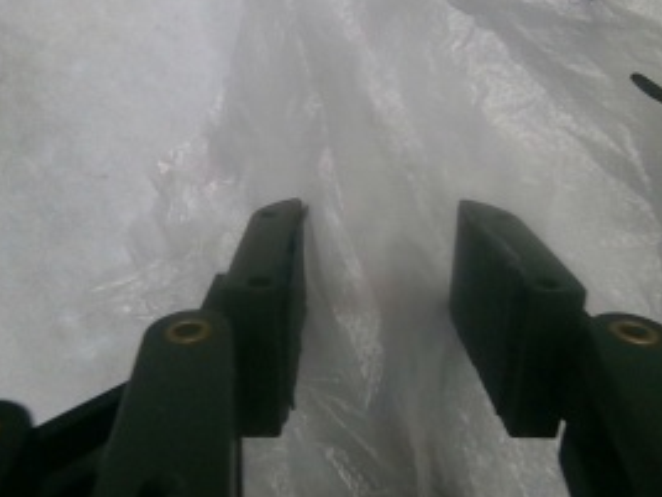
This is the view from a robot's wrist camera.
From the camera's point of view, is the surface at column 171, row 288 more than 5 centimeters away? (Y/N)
Y.

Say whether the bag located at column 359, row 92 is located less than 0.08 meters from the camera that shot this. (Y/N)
N.

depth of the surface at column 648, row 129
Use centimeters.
11.2 centimeters.

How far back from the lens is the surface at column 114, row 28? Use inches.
5.6 inches.

